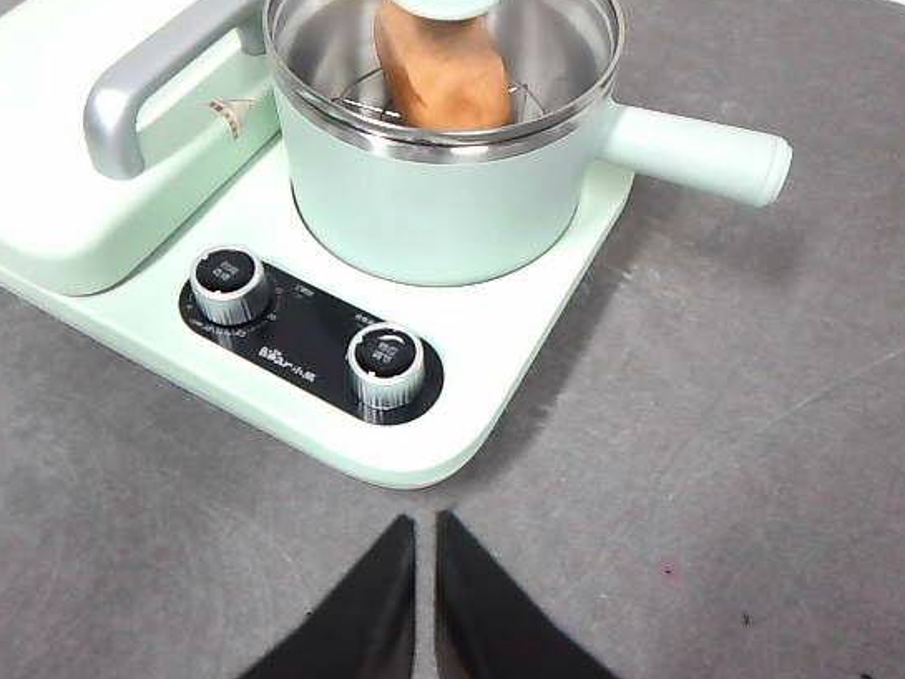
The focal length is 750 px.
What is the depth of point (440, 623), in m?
0.112
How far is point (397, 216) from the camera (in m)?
0.325
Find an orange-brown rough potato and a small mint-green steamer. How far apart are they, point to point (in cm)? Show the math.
Orange-brown rough potato: pixel (444, 67), depth ≈ 33.1 cm
Small mint-green steamer: pixel (414, 205), depth ≈ 31.7 cm
Offset in the image plane ≈ 6.5 cm
Depth offset = 33.1 − 31.7 = 1.4 cm
Straight-line distance = √(offset in the image plane² + depth offset²) = √(6.5² + 1.4²) = 6.6 cm
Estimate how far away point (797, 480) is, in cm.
37.1
